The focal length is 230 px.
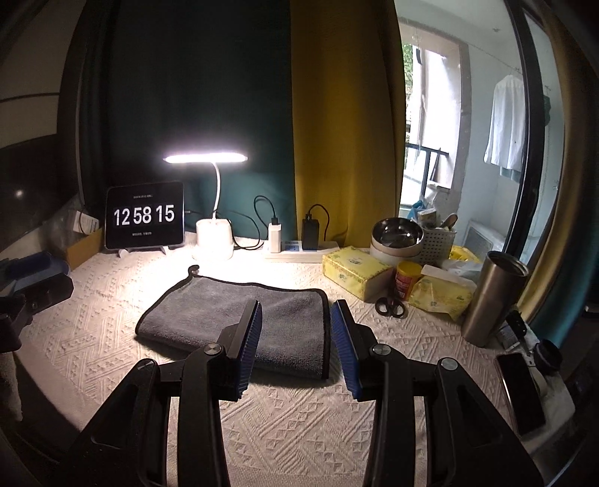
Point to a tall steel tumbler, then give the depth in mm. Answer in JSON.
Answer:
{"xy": [490, 300], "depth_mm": 250}

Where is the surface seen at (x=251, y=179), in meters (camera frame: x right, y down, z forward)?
(-0.111, -0.159, 0.537)

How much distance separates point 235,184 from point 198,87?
27.5 centimetres

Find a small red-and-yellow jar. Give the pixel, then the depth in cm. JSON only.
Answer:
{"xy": [408, 283], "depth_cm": 39.6}

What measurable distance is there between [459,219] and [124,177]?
2.592 meters

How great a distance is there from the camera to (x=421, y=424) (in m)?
0.180

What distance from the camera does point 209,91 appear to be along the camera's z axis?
1.419 feet

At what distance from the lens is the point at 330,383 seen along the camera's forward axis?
25.3 cm

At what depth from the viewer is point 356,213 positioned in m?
0.541

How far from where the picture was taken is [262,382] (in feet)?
0.824

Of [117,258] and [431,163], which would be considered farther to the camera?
[431,163]

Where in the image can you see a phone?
(520,393)

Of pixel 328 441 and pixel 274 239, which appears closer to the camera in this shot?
pixel 328 441

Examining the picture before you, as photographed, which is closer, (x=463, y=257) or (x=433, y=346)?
(x=433, y=346)

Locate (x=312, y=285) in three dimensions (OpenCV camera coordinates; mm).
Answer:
(30, 82, 459)

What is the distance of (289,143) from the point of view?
50.3 cm

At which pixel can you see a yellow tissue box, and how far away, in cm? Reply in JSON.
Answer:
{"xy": [354, 272], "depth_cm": 41.7}

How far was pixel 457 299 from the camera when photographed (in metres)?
0.321

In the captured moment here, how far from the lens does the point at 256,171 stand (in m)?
0.528

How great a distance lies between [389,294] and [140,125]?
2.492 ft

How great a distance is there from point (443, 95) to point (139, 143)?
2.492 meters

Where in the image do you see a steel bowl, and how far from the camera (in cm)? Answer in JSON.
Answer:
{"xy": [397, 234], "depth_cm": 48.3}

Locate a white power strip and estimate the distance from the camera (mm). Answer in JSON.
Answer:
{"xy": [300, 249], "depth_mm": 548}
